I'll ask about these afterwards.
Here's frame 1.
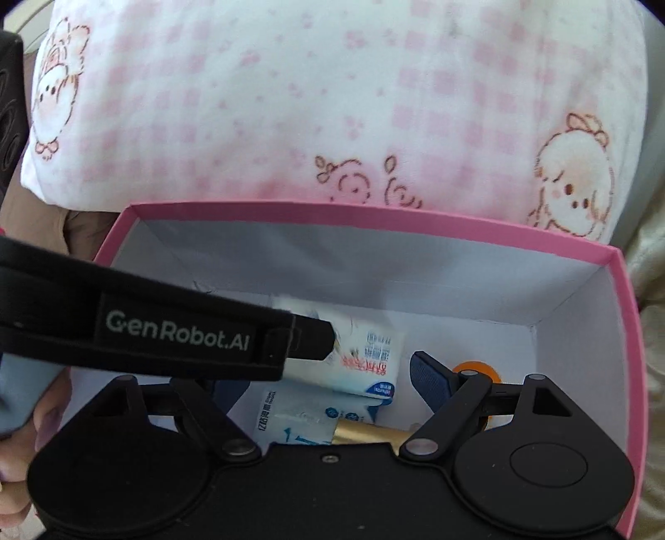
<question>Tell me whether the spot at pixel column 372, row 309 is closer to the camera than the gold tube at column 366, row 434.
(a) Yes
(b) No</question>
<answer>(b)</answer>
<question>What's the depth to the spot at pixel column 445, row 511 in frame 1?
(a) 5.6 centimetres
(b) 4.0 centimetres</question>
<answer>(b)</answer>
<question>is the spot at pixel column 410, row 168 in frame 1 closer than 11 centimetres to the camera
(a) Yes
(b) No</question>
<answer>(b)</answer>
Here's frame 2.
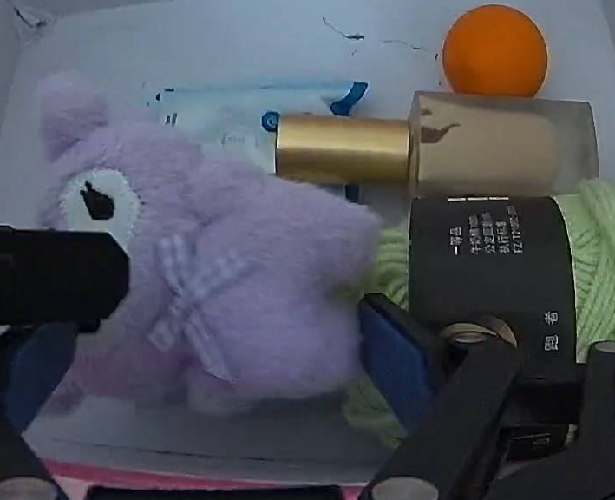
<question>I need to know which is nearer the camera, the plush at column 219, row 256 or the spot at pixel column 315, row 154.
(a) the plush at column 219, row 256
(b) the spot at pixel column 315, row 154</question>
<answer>(a)</answer>
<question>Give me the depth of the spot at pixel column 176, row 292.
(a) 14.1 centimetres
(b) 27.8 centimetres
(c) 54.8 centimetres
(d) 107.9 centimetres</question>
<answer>(a)</answer>
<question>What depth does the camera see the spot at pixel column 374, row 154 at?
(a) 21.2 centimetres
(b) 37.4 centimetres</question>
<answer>(a)</answer>
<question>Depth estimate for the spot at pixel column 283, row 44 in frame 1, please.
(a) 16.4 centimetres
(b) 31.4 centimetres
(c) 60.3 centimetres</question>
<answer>(a)</answer>
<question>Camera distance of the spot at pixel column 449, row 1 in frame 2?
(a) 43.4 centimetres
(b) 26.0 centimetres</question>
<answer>(b)</answer>
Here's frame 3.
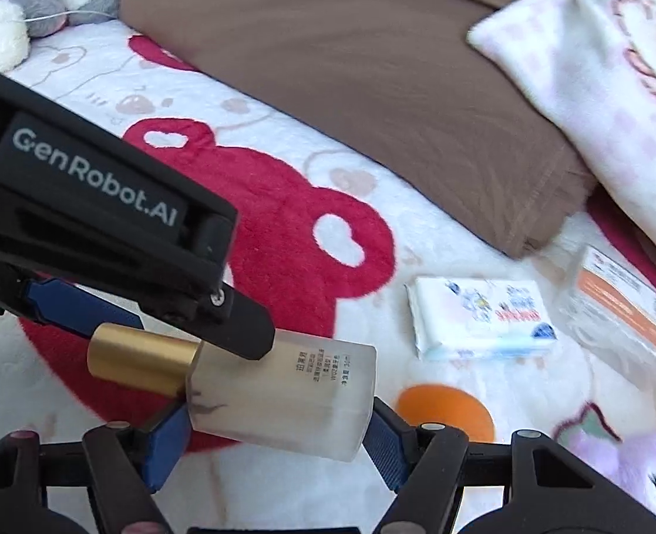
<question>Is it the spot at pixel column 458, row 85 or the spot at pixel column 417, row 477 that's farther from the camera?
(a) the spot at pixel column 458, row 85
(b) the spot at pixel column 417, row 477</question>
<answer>(a)</answer>
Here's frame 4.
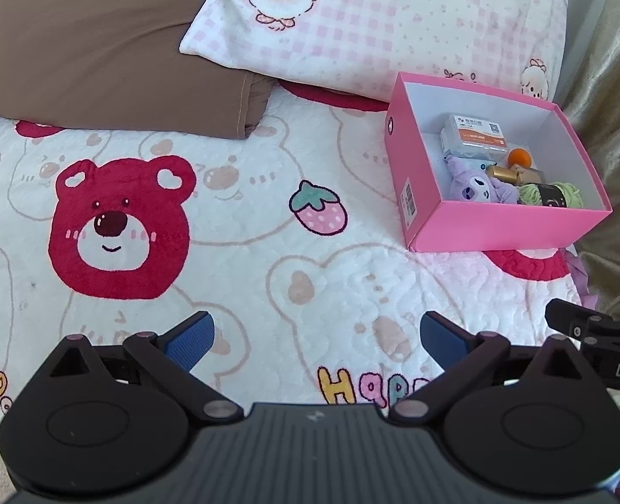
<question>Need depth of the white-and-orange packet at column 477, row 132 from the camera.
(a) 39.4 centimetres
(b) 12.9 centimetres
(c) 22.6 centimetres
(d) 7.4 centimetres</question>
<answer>(a)</answer>
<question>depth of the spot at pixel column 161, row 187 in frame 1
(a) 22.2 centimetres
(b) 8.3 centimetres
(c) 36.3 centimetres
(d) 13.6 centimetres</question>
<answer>(a)</answer>
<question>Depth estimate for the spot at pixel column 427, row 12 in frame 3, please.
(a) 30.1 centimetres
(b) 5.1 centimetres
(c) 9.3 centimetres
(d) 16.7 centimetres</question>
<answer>(a)</answer>
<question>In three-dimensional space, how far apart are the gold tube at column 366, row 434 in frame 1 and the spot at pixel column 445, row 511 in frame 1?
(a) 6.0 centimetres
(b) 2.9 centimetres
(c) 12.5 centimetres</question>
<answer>(c)</answer>
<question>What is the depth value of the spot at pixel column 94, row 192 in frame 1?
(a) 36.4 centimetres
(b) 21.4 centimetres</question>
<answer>(b)</answer>
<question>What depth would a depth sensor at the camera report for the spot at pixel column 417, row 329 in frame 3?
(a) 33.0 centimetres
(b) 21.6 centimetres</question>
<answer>(b)</answer>
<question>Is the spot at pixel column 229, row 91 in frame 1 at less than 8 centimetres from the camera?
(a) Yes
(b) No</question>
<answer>(b)</answer>
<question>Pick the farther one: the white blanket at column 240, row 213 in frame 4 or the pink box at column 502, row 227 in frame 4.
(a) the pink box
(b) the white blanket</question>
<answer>(b)</answer>
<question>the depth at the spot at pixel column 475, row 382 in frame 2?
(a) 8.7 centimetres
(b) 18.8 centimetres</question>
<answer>(a)</answer>
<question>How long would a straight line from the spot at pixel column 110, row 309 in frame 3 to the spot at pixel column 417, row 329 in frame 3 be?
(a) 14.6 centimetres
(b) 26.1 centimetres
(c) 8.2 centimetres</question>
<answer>(a)</answer>
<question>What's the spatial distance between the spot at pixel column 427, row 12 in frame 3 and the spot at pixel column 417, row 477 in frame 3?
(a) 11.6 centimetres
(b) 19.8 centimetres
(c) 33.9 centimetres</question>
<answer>(c)</answer>
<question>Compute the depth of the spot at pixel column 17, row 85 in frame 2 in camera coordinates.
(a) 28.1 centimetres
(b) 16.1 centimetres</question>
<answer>(a)</answer>
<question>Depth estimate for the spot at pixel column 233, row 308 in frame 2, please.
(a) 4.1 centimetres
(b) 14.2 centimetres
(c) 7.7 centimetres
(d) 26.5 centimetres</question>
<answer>(b)</answer>
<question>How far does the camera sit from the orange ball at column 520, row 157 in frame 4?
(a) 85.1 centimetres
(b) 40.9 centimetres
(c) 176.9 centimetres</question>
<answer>(b)</answer>
